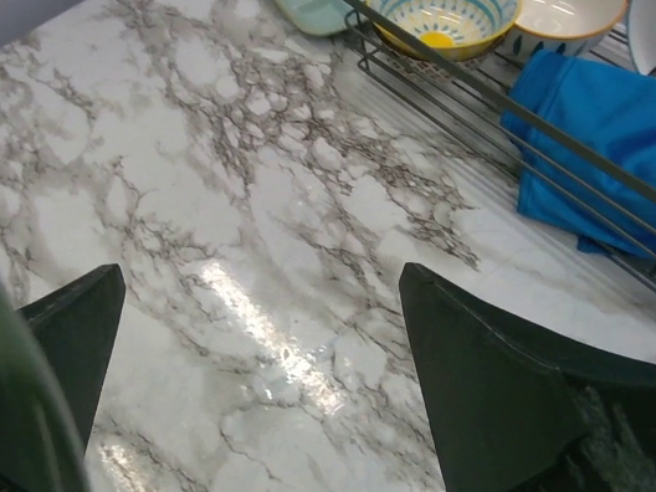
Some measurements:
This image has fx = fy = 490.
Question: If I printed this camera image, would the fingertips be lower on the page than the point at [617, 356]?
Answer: no

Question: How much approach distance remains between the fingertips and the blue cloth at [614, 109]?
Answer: 18.9 cm

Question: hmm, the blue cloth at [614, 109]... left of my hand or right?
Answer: right

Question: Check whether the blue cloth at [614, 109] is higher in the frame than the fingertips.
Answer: yes

